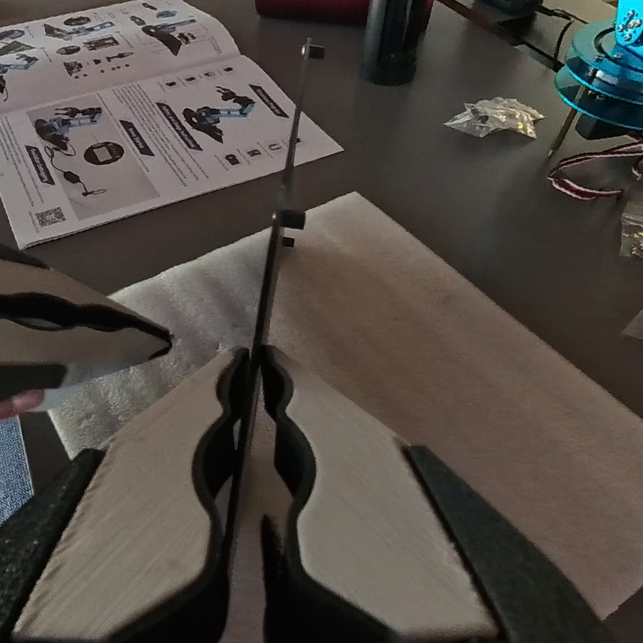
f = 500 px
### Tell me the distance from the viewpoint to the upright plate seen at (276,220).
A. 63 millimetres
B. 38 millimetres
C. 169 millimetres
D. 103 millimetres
C

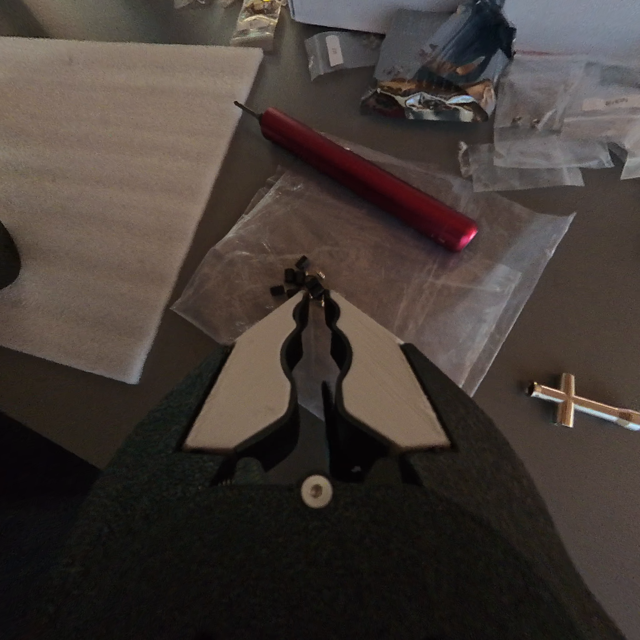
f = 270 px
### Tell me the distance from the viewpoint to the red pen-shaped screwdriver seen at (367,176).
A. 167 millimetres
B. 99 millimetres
A

